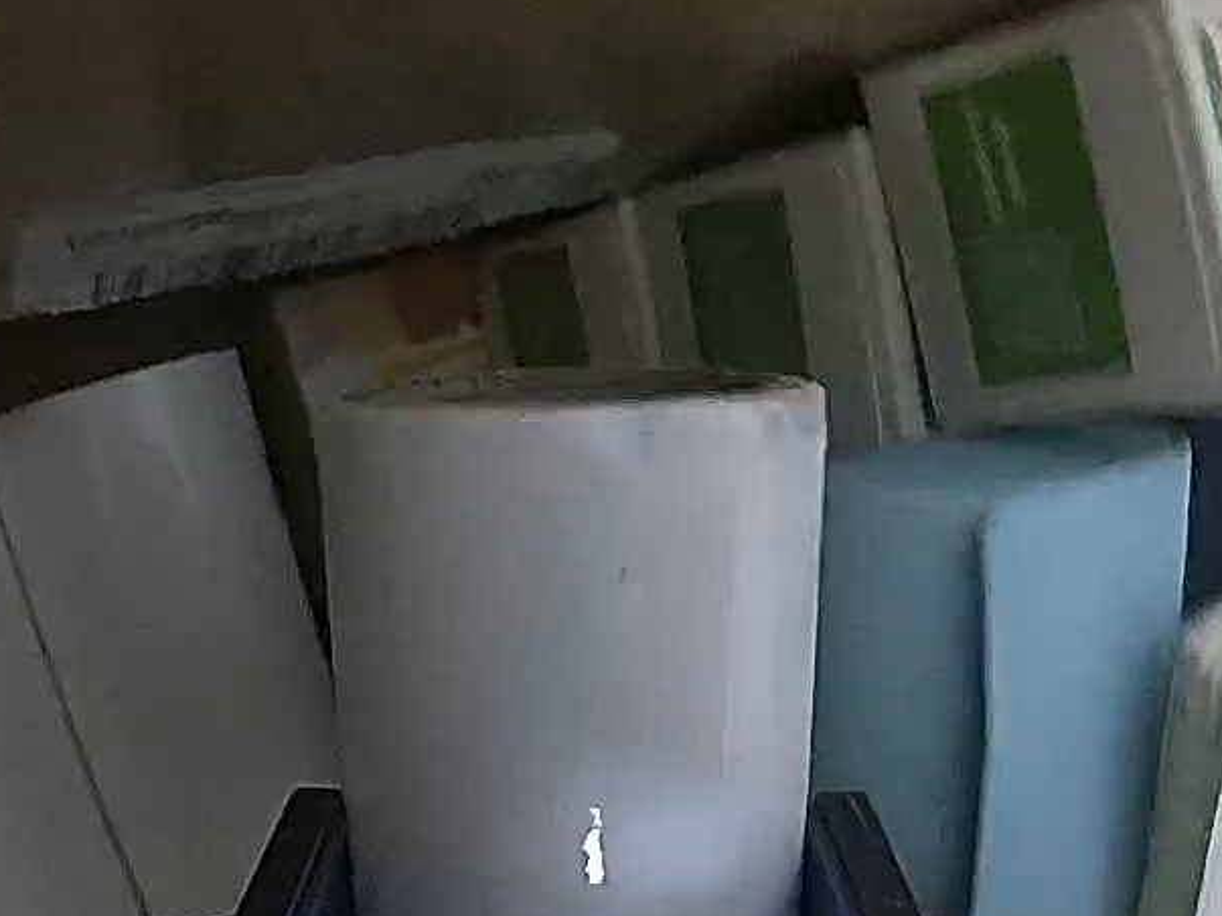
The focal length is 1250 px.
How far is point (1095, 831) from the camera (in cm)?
14.0
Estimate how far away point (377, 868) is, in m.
0.112
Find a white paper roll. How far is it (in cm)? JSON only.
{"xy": [572, 578], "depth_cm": 9.9}
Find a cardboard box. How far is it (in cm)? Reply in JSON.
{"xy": [1156, 195], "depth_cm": 12.5}
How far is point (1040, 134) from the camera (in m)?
0.135
